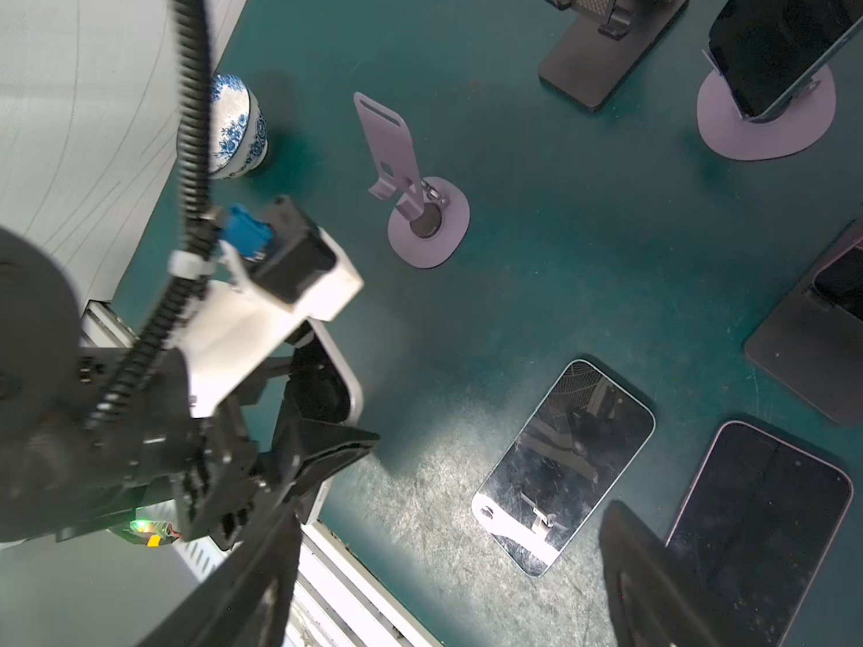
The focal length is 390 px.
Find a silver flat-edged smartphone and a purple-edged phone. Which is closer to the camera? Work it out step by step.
Silver flat-edged smartphone: at (586, 431), depth ≈ 28.9 cm
Purple-edged phone: at (768, 499), depth ≈ 24.4 cm
Depths: 24.4 < 28.9
Closer: purple-edged phone
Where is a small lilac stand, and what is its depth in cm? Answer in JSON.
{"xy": [401, 182], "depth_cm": 31.7}
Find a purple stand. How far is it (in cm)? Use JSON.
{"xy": [740, 139], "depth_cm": 28.9}
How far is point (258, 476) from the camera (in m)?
0.18
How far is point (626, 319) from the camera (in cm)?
29.9
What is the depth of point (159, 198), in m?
0.56
